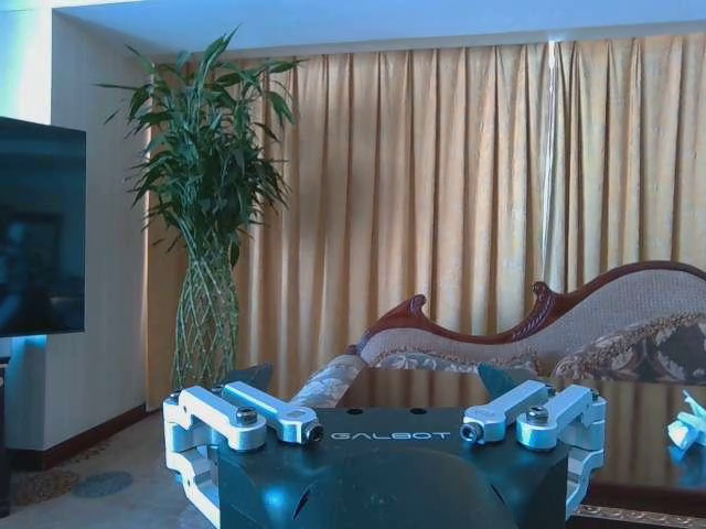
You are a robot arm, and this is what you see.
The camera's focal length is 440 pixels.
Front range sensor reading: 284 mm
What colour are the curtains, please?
The curtains are a golden beige colour.
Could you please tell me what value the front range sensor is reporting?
284 mm
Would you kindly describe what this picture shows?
The picture shows a room with long curtains, a leafy plant, a dark screen on the left and an ornate wood-trimmed sofa, with a robot gripper in the foreground.
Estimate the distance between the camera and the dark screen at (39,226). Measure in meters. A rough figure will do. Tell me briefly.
I'd say 1.9 m.
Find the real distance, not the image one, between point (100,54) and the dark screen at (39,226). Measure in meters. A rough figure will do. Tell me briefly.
Around 1.1 m.
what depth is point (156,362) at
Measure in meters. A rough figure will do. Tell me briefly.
Somewhere near 2.9 m.
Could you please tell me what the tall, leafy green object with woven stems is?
It is a tall plant with its stems woven into a lattice.
